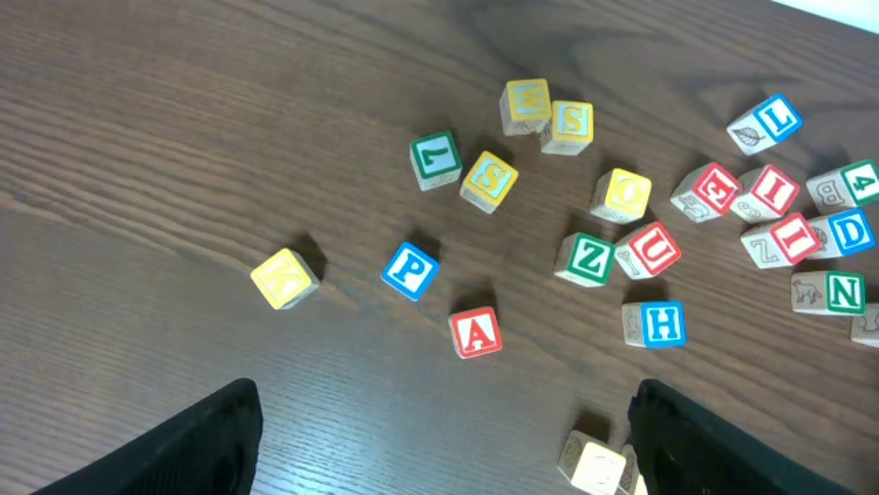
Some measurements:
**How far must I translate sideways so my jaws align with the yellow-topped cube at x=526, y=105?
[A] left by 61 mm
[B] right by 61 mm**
B

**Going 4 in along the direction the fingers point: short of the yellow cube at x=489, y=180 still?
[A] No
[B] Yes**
B

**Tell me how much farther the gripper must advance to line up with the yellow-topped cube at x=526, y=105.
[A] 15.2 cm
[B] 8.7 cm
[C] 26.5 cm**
C

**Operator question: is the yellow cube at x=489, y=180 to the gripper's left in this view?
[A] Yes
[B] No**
B

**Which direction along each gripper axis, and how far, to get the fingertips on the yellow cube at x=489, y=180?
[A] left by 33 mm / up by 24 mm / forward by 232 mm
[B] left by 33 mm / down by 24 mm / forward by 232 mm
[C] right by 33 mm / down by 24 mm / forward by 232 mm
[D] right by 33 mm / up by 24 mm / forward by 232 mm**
C

